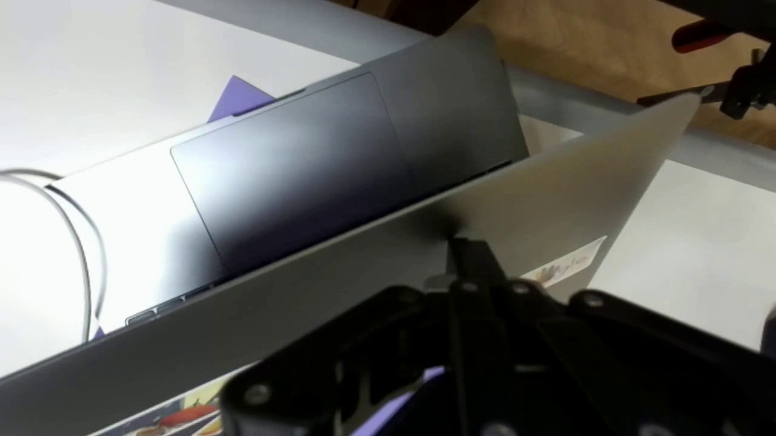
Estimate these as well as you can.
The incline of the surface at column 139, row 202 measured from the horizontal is 2°.
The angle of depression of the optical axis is 78°.
